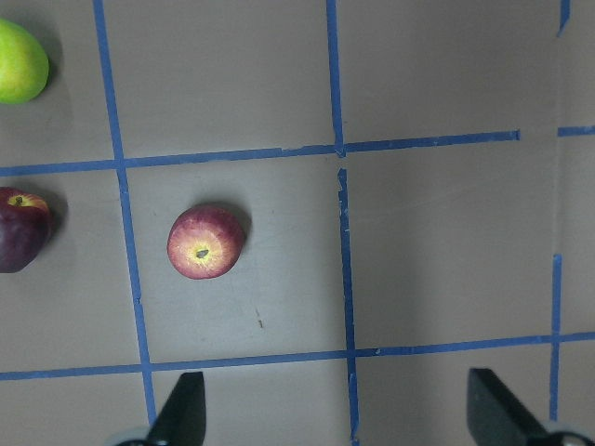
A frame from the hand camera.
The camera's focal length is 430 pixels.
Query: For avoiding the red speckled apple at pixel <206, 242>, which lateral direction is correct for the gripper?
A: right B: left
Result: A: right
Query: Picture-wise, does getting the dark maroon apple at pixel <20, 229> to the lime green apple at pixel <19, 61> require moving it down or up?
A: up B: down
Result: A: up
Query: Which way, up or down in the image, would the lime green apple at pixel <19, 61> have to slide to end up at the red speckled apple at pixel <206, 242>?
A: up B: down
Result: B: down
Query: To bring the lime green apple at pixel <19, 61> to the red speckled apple at pixel <206, 242>, should the robot move it toward the left or the right side of the image?
A: right B: left
Result: A: right
Query: Which way along the left-right axis of the frame is the dark maroon apple at pixel <20, 229> from the hand?
A: left B: right
Result: A: left
Query: Does 11 centimeters of forward motion undershoot the dark maroon apple at pixel <20, 229>, in terms of where the gripper's fingertips end up?
A: Yes B: No
Result: A: Yes
